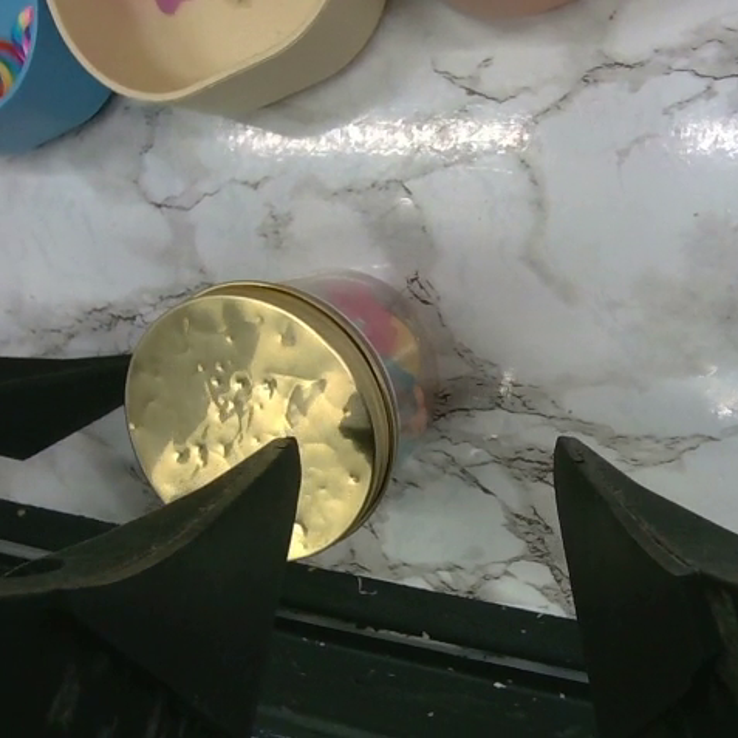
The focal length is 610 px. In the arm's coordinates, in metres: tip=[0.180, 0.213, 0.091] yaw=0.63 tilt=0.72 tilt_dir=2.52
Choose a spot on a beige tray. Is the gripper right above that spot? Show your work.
Beige tray: at (220, 54)
Spot straight below the gripper: (489, 386)
Offset right in the picture ≈ -0.095 m
Offset up in the picture ≈ 0.119 m
Picture right, in the arm's axes = (cos(yaw), sin(yaw)) = (cos(0.63), sin(0.63)) = (0.808, 0.589)
Picture up, in the arm's axes = (-sin(yaw), cos(yaw)) = (-0.589, 0.808)
Move = offset right × picture right + offset up × picture up = -0.095 × (0.808, 0.589) + 0.119 × (-0.589, 0.808) = (-0.147, 0.040) m
New position = tip + move = (0.180, 0.213) + (-0.147, 0.040) = (0.033, 0.253) m
Distance to move = √((-0.147)² + 0.040²) = 0.152 m
Lined up (within 0.02 m)? 0.152 ≥ 0.02, so no
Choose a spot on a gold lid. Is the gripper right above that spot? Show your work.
Gold lid: at (245, 367)
Spot straight below the gripper: (489, 386)
Offset right in the picture ≈ -0.056 m
Offset up in the picture ≈ 0.018 m
Picture right, in the arm's axes = (cos(yaw), sin(yaw)) = (cos(0.63), sin(0.63)) = (0.808, 0.589)
Picture up, in the arm's axes = (-sin(yaw), cos(yaw)) = (-0.589, 0.808)
Move = offset right × picture right + offset up × picture up = -0.056 × (0.808, 0.589) + 0.018 × (-0.589, 0.808) = (-0.056, -0.018) m
New position = tip + move = (0.180, 0.213) + (-0.056, -0.018) = (0.124, 0.195) m
Distance to move = √((-0.056)² + (-0.018)²) = 0.059 m
Lined up (within 0.02 m)? 0.059 ≥ 0.02, so no
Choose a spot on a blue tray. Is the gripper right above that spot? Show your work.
Blue tray: at (54, 96)
Spot straight below the gripper: (489, 386)
Offset right in the picture ≈ -0.144 m
Offset up in the picture ≈ 0.103 m
Picture right, in the arm's axes = (cos(yaw), sin(yaw)) = (cos(0.63), sin(0.63)) = (0.808, 0.589)
Picture up, in the arm's axes = (-sin(yaw), cos(yaw)) = (-0.589, 0.808)
Move = offset right × picture right + offset up × picture up = -0.144 × (0.808, 0.589) + 0.103 × (-0.589, 0.808) = (-0.177, -0.002) m
New position = tip + move = (0.180, 0.213) + (-0.177, -0.002) = (0.003, 0.211) m
Distance to move = √((-0.177)² + (-0.002)²) = 0.177 m
Lined up (within 0.02 m)? 0.177 ≥ 0.02, so no
